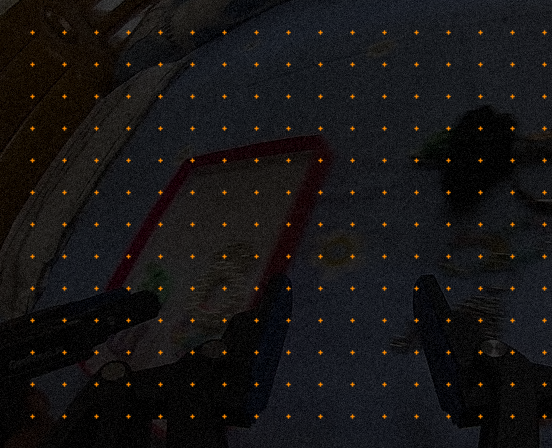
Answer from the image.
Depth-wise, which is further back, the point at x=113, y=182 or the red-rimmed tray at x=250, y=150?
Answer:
the point at x=113, y=182
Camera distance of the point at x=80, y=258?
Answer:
520 millimetres
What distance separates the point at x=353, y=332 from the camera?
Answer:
213 millimetres
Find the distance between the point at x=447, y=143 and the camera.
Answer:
243 millimetres
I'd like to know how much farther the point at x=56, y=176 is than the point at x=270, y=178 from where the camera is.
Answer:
374 millimetres
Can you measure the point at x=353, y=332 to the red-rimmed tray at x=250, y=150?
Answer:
236 millimetres
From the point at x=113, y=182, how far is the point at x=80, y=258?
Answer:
171 millimetres
